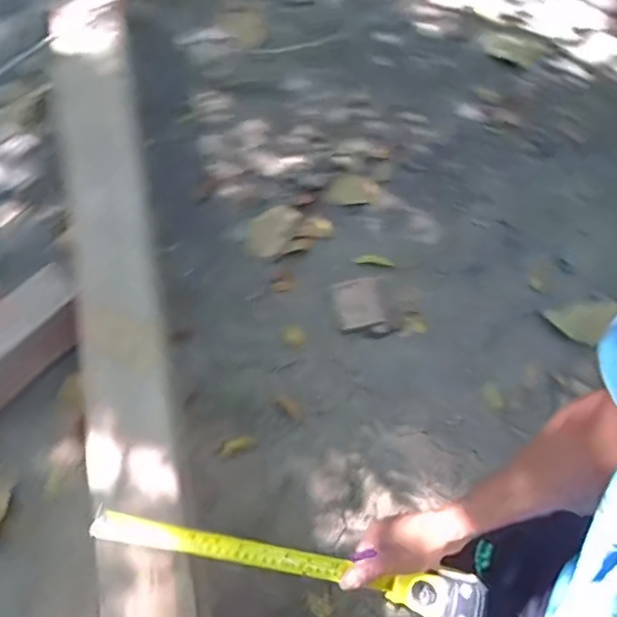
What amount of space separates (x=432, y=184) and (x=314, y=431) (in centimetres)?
95.1

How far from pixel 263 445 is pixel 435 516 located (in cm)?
94.4

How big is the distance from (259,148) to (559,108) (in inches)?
43.66

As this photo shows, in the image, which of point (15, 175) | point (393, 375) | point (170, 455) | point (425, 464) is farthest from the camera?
point (15, 175)

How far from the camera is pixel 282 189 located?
1.893 m

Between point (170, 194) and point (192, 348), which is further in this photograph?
point (170, 194)

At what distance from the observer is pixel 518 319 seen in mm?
1579

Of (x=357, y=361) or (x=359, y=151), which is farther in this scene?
(x=359, y=151)

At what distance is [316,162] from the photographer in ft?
6.594

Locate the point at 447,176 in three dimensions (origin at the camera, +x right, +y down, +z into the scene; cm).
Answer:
(47.6, -45.1, 187.7)

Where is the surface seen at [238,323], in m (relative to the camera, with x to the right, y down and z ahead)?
(-0.207, 0.045, 1.618)

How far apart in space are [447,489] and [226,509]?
564mm

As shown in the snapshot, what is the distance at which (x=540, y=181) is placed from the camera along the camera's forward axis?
1.853 m

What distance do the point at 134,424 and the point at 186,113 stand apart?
1375mm

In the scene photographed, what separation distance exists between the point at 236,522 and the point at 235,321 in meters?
0.560

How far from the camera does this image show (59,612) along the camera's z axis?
1.241 meters

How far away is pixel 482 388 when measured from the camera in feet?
4.942

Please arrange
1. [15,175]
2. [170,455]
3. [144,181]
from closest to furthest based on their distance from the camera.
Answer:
[170,455]
[144,181]
[15,175]

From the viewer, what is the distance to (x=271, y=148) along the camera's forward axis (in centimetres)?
201.2

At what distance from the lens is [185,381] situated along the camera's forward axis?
1.499m

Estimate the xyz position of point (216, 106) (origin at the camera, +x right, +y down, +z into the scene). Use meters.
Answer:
(-0.354, -0.779, 2.145)

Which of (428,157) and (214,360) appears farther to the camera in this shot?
(428,157)

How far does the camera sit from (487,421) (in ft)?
4.784
